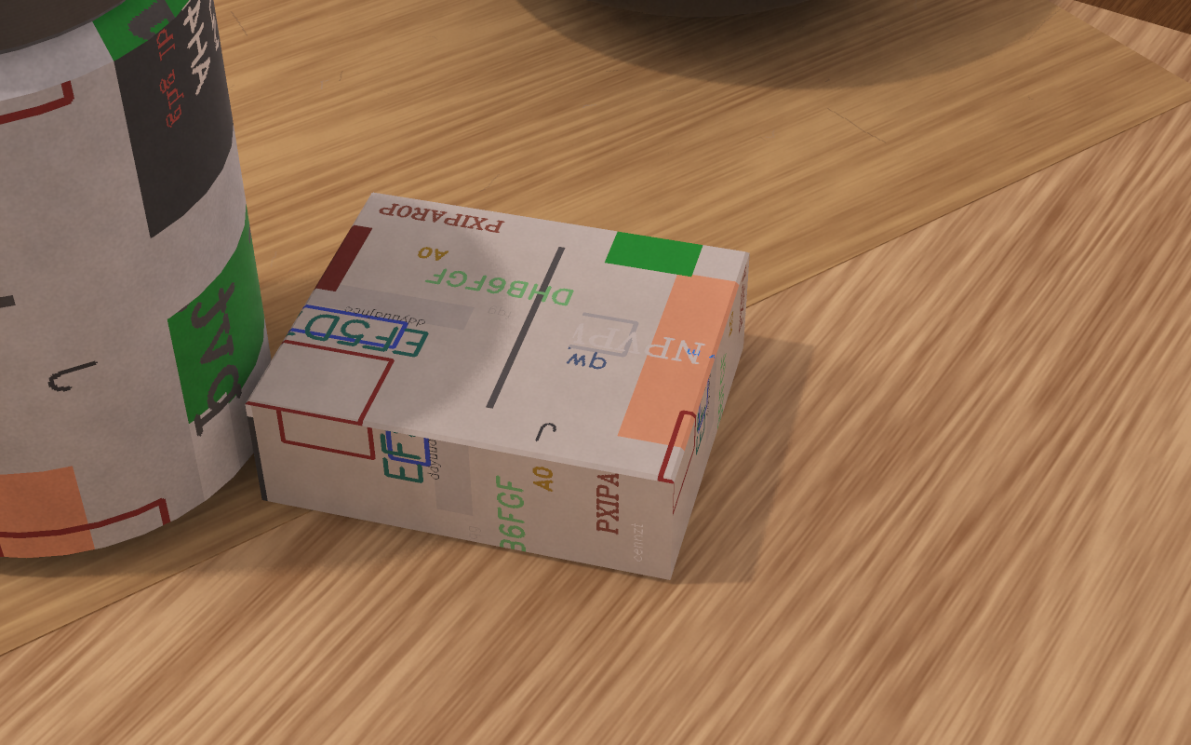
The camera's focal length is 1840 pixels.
Let me know the depth of the box at (505, 383). -> 37.4cm
In this image, is pixel (20, 115) over 72cm away from the camera? Yes or no? -> No
What is the depth value of pixel (257, 209)? -> 46.7cm
